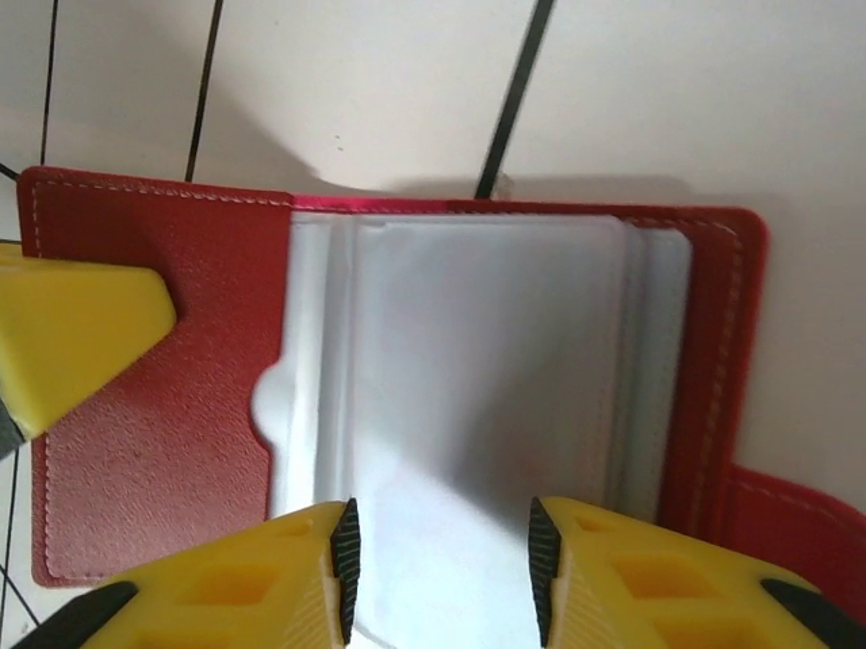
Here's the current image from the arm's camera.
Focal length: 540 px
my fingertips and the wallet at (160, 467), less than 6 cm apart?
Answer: Nope.
